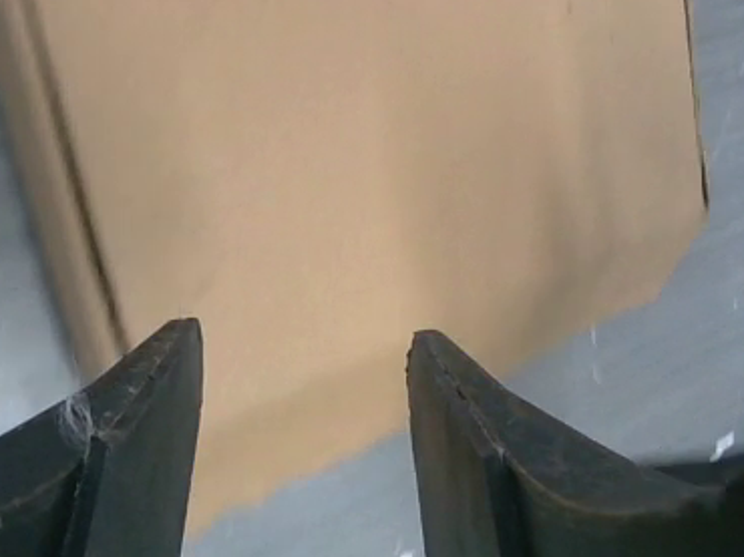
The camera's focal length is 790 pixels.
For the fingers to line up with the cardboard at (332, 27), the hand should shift 0.9cm to the right.
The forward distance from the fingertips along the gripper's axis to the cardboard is 12.2cm.
